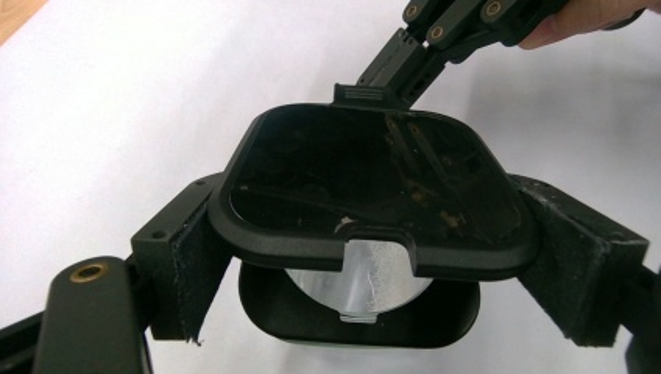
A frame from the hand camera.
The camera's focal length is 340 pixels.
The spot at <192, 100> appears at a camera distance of 23.8 cm.
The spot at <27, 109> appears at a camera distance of 23.3 cm.
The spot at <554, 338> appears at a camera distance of 17.3 cm.
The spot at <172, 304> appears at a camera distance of 7.2 cm.
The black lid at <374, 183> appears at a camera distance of 8.4 cm.
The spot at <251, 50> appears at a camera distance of 25.8 cm.
